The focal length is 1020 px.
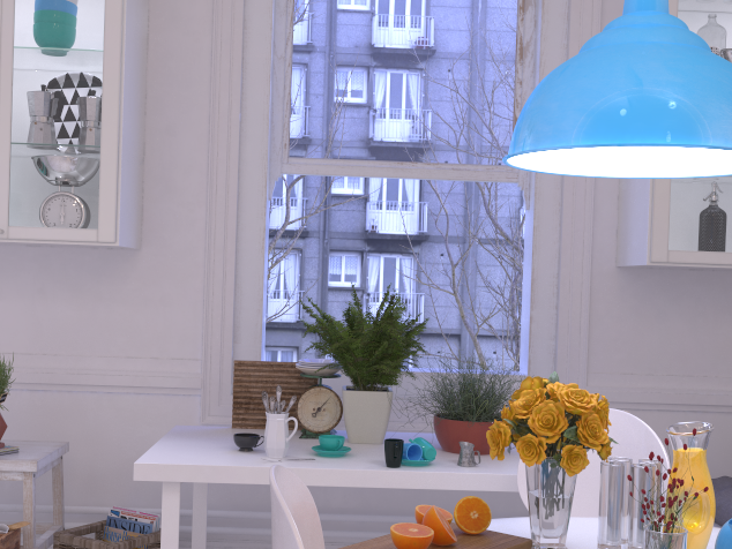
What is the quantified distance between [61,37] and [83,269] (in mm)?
868

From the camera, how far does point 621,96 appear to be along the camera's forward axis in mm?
1905

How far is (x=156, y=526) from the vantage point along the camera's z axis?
347 centimetres

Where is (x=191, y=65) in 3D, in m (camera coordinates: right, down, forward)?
(-0.65, -0.78, 3.85)

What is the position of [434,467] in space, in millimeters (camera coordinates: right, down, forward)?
(197, 554, 2921)

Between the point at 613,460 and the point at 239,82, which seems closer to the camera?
the point at 613,460

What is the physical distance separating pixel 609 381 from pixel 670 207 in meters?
0.75

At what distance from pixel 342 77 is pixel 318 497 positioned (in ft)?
5.33

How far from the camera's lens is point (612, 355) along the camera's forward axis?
3892 mm

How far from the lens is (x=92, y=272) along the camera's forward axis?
12.6 feet

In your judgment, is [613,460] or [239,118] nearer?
[613,460]

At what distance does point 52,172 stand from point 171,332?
0.76 meters

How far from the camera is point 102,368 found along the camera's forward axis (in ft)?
12.6

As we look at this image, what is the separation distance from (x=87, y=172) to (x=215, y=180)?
0.54 m

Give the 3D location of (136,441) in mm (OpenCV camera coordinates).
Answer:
(-863, 629, 3840)

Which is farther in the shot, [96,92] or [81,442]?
[81,442]

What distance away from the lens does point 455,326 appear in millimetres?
7229

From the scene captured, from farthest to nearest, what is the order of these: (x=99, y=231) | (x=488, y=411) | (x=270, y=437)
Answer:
(x=99, y=231) → (x=488, y=411) → (x=270, y=437)

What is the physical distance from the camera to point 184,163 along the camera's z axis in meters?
3.85

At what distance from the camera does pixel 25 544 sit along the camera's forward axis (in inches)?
128

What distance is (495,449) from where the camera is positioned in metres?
1.97

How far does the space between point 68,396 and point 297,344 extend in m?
3.42

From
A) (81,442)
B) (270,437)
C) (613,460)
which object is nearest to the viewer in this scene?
(613,460)
